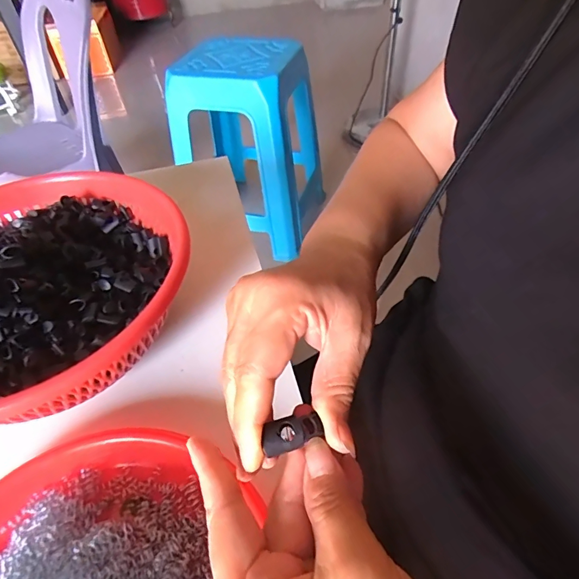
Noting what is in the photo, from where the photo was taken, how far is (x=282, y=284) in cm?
19.1

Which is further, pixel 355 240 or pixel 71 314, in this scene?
pixel 71 314

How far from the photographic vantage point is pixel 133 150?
1.611m

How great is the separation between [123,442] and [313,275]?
19.9cm

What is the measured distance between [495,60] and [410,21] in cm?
154.8

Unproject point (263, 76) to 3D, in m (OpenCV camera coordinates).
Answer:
(-0.058, -0.476, 0.929)

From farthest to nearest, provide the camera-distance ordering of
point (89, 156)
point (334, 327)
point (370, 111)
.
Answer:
point (370, 111), point (89, 156), point (334, 327)

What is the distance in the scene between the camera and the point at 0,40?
2.111 meters

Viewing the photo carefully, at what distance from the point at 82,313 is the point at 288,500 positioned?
0.230m

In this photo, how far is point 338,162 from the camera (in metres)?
1.748

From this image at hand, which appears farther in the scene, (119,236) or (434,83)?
(119,236)

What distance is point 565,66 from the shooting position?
182 millimetres

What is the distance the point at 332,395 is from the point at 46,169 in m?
1.260

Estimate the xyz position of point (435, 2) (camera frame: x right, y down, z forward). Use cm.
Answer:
(53.7, -105.3, 152.3)

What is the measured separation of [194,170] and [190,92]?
0.467 meters

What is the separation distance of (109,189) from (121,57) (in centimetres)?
246.5

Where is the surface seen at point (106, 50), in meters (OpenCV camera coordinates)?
(-0.975, -1.273, 2.208)

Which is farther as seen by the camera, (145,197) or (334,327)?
(145,197)

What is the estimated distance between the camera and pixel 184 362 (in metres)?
0.365

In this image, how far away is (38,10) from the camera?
3.223ft

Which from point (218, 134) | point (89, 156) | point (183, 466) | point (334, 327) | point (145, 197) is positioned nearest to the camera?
point (334, 327)

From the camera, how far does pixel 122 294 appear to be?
34.2 cm

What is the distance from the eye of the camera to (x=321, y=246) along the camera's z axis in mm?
247
